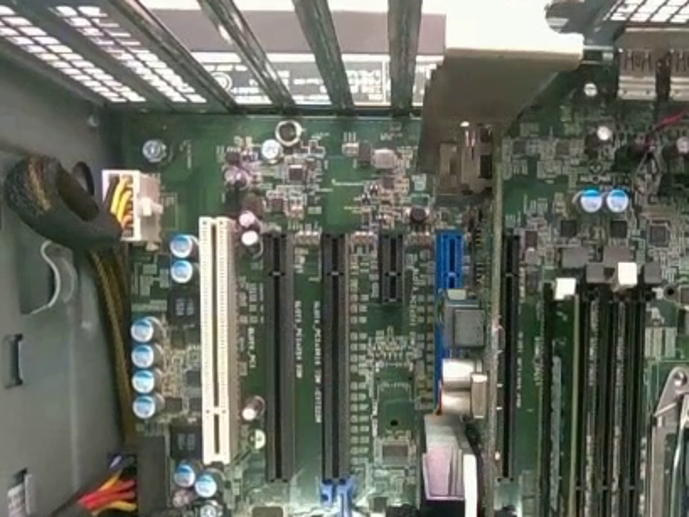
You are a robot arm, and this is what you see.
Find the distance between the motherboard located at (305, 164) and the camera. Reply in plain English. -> By my estimate, the motherboard located at (305, 164) is 24.6 cm from the camera.
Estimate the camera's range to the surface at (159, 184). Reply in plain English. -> The distance from the camera to the surface at (159, 184) is 24.9 cm.
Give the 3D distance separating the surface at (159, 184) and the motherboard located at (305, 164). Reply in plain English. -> From the surface at (159, 184) to the motherboard located at (305, 164) it is 5.3 cm.
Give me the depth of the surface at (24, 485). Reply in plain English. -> Along the camera's viewing axis, the surface at (24, 485) is 19.4 cm out.
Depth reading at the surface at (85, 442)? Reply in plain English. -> The range from the camera to the surface at (85, 442) is 22.7 cm.
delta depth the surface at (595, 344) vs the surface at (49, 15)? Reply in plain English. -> Along the optical axis, the surface at (595, 344) is offset behind the surface at (49, 15) by 7.3 cm.
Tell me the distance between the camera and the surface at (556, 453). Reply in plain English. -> The z-distance from the camera to the surface at (556, 453) is 23.4 cm.
